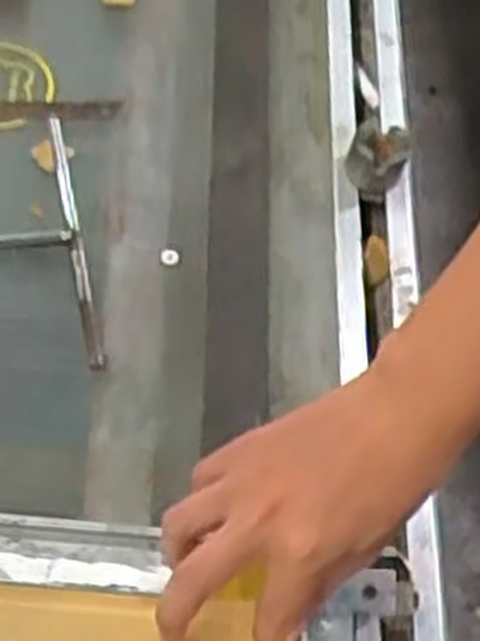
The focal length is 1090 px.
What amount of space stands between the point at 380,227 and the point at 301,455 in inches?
11.07

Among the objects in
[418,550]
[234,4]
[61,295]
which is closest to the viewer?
[418,550]

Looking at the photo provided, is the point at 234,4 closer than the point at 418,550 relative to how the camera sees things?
No

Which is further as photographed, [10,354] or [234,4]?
[234,4]

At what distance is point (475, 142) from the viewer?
75.12 inches

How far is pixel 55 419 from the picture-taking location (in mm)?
646

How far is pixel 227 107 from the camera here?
1666 mm

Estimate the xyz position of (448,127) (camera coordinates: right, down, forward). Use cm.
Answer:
(33.3, -30.5, 190.0)

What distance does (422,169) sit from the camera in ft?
5.953

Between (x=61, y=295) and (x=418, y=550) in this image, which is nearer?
(x=418, y=550)

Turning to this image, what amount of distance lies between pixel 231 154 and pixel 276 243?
966 mm

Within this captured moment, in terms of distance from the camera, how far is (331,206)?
2.500 ft

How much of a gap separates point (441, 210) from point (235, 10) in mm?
460

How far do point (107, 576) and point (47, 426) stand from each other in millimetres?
138

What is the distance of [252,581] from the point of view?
1.771 feet

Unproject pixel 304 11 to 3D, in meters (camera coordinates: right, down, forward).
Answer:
(0.045, -0.222, 0.855)

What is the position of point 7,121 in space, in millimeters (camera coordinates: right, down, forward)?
(-157, -133, 754)

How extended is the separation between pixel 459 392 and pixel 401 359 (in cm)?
2.9

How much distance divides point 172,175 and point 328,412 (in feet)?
0.973

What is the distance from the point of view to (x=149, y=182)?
0.747 m

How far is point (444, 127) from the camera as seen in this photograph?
6.208ft

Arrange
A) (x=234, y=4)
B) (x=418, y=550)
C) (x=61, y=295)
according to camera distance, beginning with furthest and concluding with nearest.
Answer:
(x=234, y=4) > (x=61, y=295) > (x=418, y=550)

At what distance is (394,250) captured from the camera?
710 millimetres
